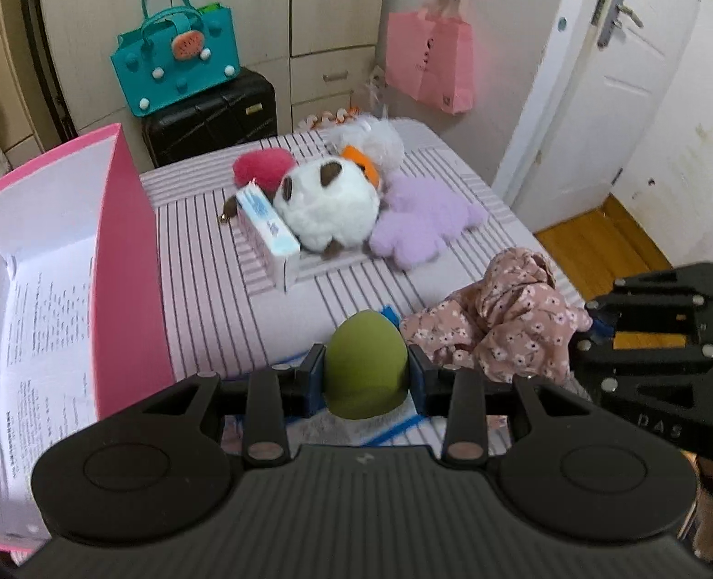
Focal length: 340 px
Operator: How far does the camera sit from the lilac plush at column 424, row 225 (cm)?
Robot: 26.8 centimeters
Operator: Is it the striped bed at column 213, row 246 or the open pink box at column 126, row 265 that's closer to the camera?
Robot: the open pink box
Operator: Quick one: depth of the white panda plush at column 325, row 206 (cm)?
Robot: 23.9 centimeters
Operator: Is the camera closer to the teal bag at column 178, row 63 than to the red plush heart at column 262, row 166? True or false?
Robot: false
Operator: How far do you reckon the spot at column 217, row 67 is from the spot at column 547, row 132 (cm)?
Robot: 88.3 centimeters
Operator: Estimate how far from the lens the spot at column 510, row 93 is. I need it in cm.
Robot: 67.8 centimeters
